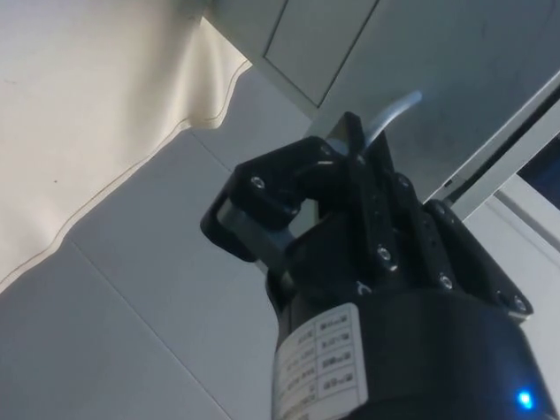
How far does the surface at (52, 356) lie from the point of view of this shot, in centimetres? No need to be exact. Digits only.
128
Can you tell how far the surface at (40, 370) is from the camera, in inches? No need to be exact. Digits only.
50
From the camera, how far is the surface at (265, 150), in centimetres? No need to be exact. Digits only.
139
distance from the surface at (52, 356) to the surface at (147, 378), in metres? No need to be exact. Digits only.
0.24
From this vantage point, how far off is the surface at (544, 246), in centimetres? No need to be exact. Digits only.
125
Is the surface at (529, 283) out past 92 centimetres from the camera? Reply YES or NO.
YES
